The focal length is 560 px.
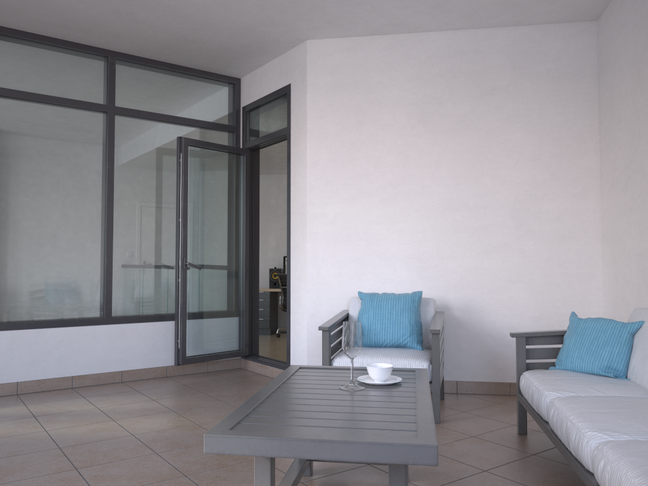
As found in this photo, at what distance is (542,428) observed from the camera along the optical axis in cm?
271

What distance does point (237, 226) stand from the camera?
5.42 metres

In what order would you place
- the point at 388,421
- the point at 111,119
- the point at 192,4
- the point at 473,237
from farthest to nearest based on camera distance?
the point at 111,119 > the point at 473,237 > the point at 192,4 > the point at 388,421

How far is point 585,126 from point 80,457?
13.5 feet

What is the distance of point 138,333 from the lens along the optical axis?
4.95 metres

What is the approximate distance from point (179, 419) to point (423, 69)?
3221mm

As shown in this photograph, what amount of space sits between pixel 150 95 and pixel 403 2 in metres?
2.46

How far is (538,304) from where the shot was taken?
4.33 m

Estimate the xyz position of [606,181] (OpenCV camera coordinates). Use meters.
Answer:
(2.10, -0.45, 4.17)

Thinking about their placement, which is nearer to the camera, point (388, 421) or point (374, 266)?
point (388, 421)

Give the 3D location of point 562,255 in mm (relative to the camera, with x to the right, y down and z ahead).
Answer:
(1839, 95, 4319)

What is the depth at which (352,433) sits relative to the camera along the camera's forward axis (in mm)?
1758

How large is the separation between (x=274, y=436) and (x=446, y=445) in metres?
1.73

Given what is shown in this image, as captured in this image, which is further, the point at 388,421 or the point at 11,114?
the point at 11,114

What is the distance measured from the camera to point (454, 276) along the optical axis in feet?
14.6

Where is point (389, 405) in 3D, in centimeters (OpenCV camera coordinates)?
(25, 61, 212)

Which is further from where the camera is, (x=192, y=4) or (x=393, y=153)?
(x=393, y=153)

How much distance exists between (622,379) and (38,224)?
4.29m

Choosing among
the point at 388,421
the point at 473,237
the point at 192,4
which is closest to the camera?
the point at 388,421

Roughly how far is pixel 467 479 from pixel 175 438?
5.45 feet

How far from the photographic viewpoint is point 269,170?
931 cm

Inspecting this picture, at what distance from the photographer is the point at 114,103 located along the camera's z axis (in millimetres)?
4932

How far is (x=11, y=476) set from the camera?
8.75 feet
